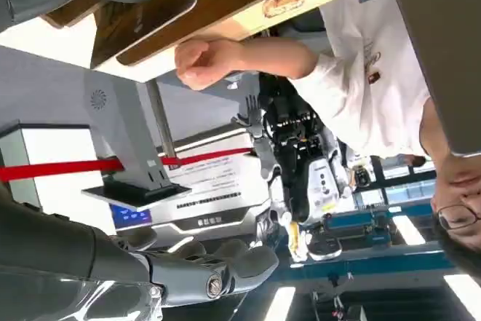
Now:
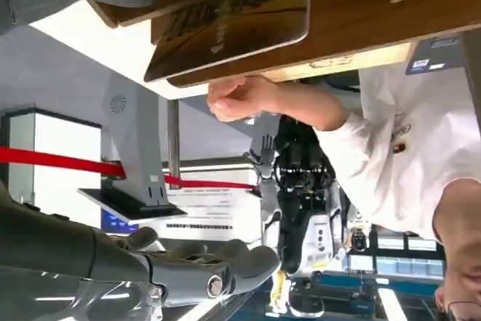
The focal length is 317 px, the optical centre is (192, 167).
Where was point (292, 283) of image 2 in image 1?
[306, 231]
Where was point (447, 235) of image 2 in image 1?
[433, 149]
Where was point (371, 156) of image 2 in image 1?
[349, 92]
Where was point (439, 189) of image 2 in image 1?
[419, 108]
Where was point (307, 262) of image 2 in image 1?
[315, 207]
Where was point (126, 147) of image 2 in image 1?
[117, 140]
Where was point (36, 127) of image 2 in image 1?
[25, 142]
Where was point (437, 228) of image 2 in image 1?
[424, 145]
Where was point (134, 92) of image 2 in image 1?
[110, 84]
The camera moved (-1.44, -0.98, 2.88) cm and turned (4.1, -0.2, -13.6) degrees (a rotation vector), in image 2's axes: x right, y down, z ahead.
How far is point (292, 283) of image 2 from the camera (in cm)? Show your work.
Same point in image 1: (306, 231)
Lens distortion: small
Without the rotation = (306, 231) rotated by (-4.1, 0.2, 13.6) degrees = (288, 281)
Disparity in x = 288 − 292 = -4 px, too small to triangulate
Depth by eye ≈ 199.5 cm
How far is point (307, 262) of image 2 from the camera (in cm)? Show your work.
Same point in image 1: (315, 207)
Lens distortion: small
Without the rotation = (315, 207) rotated by (-4.1, 0.2, 13.6) degrees = (302, 259)
Disparity in x = 302 − 307 = -5 px, too small to triangulate
Depth by eye ≈ 188.7 cm
